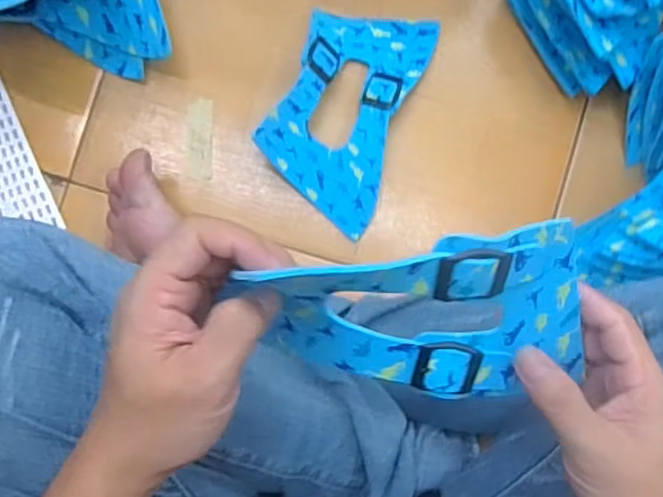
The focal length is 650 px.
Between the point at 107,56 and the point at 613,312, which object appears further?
the point at 107,56

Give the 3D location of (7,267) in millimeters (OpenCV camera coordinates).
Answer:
(-165, 11, 365)

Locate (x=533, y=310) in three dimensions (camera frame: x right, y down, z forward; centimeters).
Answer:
(9.7, 3.0, 30.3)

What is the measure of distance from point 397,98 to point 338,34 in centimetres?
7.6

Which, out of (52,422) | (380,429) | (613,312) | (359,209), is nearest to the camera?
(613,312)

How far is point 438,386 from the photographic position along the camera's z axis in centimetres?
31.3

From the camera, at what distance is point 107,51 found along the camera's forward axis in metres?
0.585

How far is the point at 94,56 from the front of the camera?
58.8cm

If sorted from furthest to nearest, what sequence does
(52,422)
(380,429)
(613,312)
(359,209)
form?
(359,209) → (380,429) → (52,422) → (613,312)

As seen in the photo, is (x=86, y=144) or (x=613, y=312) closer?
(x=613, y=312)

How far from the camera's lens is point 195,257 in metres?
0.284

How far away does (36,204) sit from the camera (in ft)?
1.896

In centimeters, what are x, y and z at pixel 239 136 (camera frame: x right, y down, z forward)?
(-7.5, -9.3, 58.3)

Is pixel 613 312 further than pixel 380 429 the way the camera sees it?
No

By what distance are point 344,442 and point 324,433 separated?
0.66 inches

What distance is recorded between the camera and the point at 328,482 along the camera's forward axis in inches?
17.93

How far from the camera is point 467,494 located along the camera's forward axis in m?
0.427

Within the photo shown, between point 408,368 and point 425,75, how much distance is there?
0.363m

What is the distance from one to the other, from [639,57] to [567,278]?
33.1cm

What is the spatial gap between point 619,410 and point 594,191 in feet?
1.068

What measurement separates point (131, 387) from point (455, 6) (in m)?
0.466

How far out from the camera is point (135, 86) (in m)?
0.586

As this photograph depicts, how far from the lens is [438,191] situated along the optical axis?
57.6 centimetres
